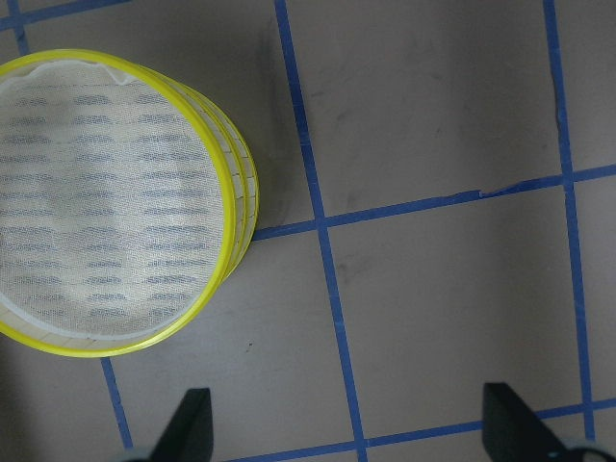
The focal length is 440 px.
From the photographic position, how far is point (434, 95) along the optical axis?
1.343ft

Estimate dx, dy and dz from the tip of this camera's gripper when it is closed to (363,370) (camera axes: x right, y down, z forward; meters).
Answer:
(0.040, 0.085, 0.296)

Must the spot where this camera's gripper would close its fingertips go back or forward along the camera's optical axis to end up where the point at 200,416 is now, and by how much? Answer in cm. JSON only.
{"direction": "back", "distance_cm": 3.0}

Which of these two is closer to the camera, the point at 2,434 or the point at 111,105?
the point at 111,105

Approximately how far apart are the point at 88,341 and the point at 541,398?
43.4cm

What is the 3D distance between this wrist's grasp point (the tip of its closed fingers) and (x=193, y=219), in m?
0.219

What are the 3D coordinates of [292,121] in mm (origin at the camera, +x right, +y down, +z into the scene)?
(-20, -99, 416)

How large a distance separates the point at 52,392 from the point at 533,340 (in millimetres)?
500

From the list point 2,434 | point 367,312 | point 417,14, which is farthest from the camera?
point 2,434

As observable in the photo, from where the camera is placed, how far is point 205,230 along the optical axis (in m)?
0.341

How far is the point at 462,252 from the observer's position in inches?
17.06

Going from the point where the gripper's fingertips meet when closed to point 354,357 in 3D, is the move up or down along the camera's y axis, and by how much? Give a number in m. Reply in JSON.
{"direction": "down", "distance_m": 0.072}

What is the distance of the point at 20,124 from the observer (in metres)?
0.326

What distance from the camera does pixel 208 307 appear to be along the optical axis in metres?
0.447

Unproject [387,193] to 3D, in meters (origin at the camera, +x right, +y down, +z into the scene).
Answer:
(0.070, -0.033, 0.425)

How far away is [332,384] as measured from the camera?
45.9cm

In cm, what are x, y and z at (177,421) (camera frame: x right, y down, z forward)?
(-3.7, 5.3, 12.1)

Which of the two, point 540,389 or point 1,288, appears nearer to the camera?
point 1,288

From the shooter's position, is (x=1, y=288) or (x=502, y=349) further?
(x=502, y=349)

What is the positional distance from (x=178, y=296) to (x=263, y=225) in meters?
0.117

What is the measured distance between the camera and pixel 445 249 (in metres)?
0.433

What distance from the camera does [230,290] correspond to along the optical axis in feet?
1.457

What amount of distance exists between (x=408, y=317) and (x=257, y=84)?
0.881ft

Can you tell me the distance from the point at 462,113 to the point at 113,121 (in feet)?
0.981

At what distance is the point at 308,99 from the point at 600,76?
0.876 feet

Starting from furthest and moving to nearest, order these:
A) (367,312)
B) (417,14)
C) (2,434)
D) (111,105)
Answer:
(2,434) → (367,312) → (417,14) → (111,105)

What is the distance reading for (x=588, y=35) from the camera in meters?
0.397
